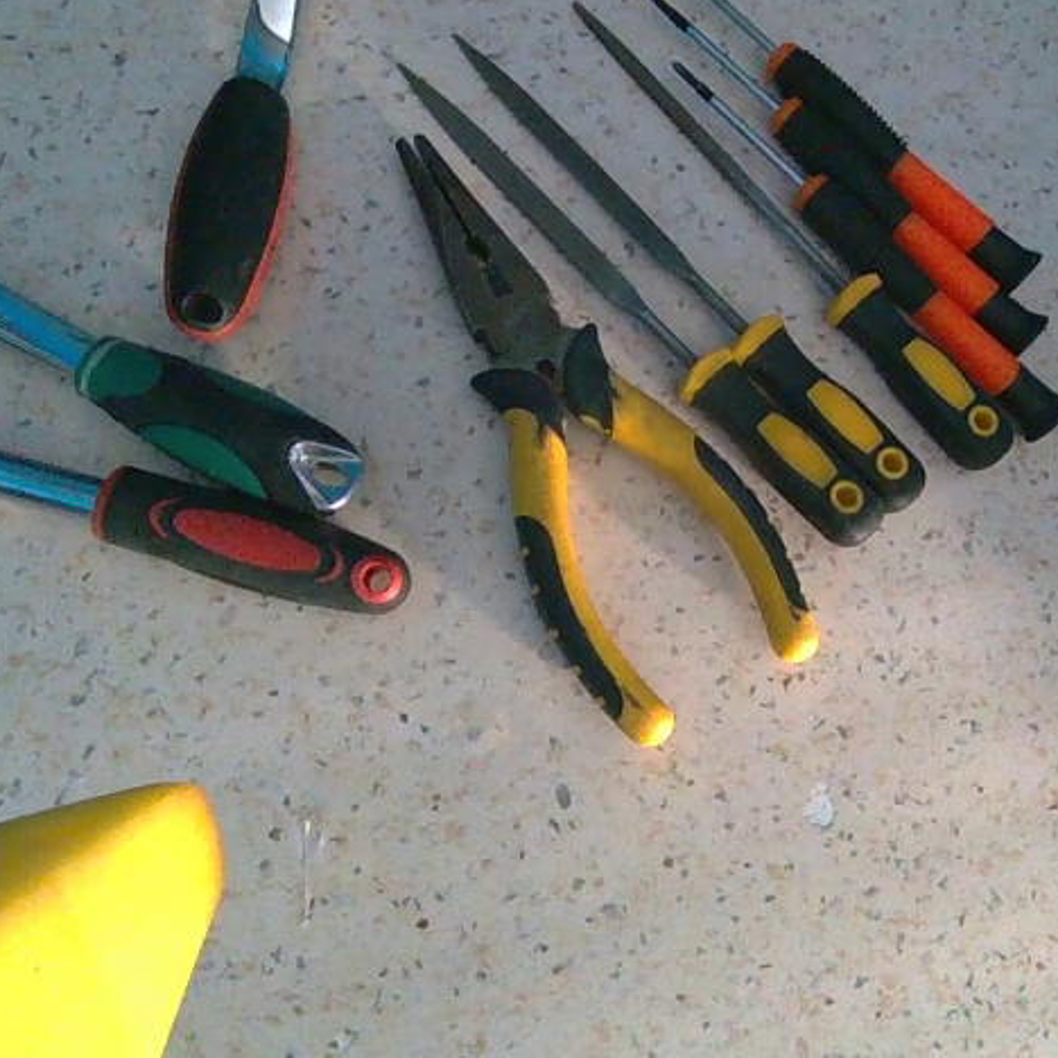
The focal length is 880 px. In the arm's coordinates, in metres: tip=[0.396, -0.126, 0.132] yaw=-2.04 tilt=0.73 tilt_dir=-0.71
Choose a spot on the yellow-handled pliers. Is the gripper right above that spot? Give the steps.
Yellow-handled pliers: at (539, 475)
Going straight down, the gripper lands at: (548, 774)
Gap right in the image ≈ -0.005 m
Gap up in the image ≈ 0.068 m
Image right, in the arm's axes = (cos(yaw), sin(yaw)) = (cos(-2.04), sin(-2.04)) = (-0.452, -0.892)
Image up, in the arm's axes = (-sin(yaw), cos(yaw)) = (0.892, -0.452)
Move = gap right * image right + gap up * image up = -0.005 * (-0.452, -0.892) + 0.068 * (0.892, -0.452) = (0.063, -0.026) m
New position = tip + move = (0.396, -0.126) + (0.063, -0.026) = (0.459, -0.152) m
Distance to move = sqrt(0.063^2 + (-0.026)^2) = 0.068 m
Lined up (within 0.02 m)? 0.068 >= 0.02, so no
